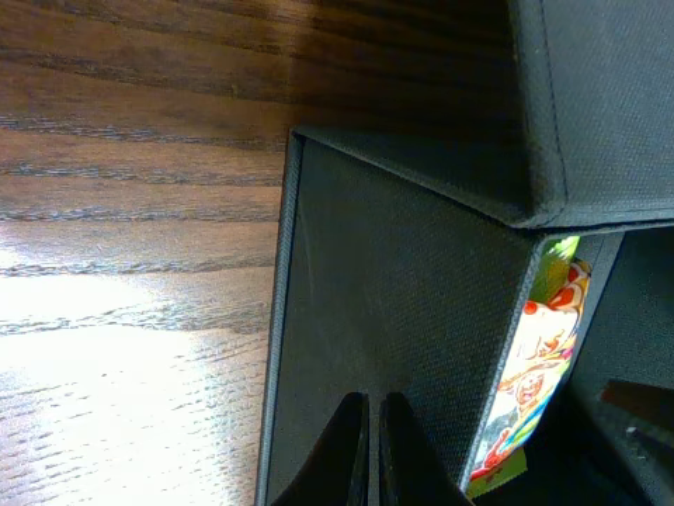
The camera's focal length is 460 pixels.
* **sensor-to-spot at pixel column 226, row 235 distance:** 12.9 cm
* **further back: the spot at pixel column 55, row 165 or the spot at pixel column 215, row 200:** the spot at pixel column 215, row 200
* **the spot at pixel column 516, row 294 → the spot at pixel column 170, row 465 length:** 13.2 cm
